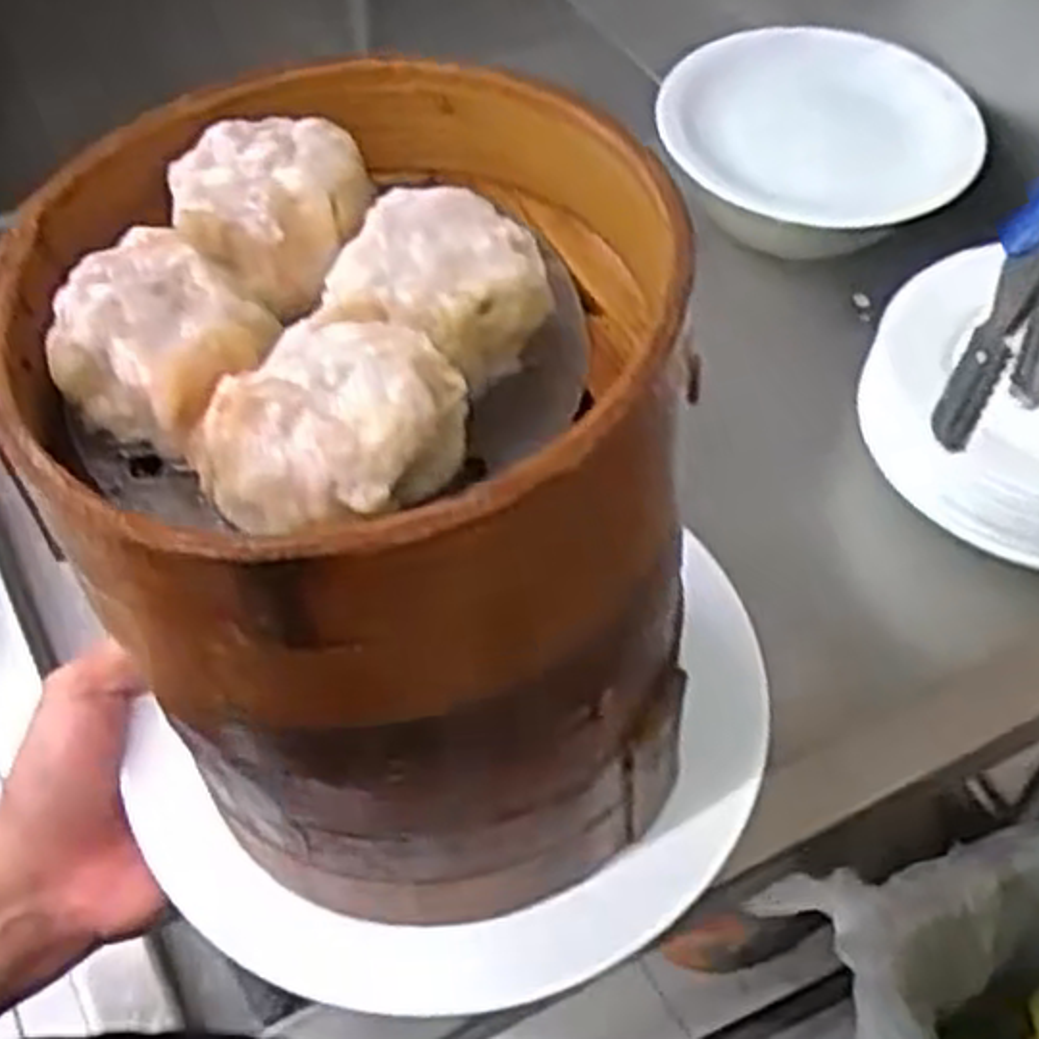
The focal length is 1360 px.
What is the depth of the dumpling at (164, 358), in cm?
28.0
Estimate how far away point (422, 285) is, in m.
0.266
